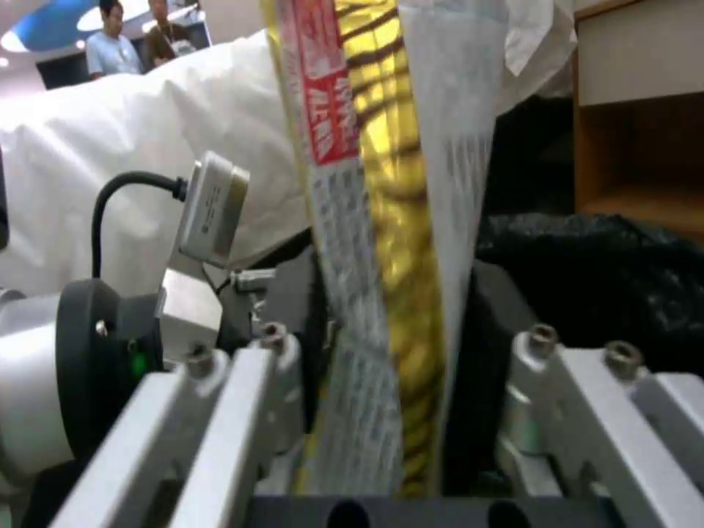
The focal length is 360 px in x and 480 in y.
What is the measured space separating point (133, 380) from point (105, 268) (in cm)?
30.9

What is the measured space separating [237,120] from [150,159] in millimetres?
116

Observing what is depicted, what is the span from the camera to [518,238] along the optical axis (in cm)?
19.7

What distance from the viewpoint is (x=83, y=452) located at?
0.560 feet

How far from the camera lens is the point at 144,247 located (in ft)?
1.41

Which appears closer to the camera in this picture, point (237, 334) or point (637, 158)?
point (237, 334)

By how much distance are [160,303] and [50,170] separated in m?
0.33

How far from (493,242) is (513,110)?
0.79 meters

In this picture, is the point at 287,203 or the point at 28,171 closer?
the point at 28,171

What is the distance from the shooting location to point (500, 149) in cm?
89.1

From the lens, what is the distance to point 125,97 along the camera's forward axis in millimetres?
431

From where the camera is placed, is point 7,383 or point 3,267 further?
point 3,267

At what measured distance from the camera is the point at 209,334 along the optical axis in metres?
0.19

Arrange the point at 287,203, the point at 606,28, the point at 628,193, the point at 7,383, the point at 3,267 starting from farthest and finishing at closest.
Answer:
the point at 628,193, the point at 606,28, the point at 287,203, the point at 3,267, the point at 7,383

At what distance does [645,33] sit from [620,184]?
363 millimetres

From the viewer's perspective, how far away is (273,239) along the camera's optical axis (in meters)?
0.55

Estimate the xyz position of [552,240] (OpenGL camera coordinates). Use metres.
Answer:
(0.106, 0.010, -0.189)

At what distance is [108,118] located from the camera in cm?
41.9

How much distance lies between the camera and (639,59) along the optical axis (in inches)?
29.46

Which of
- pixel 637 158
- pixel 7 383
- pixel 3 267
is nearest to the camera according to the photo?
pixel 7 383

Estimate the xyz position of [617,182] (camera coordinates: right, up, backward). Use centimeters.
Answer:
(75.7, 17.6, -101.2)

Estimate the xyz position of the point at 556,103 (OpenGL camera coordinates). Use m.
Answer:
(0.553, 0.327, -0.958)
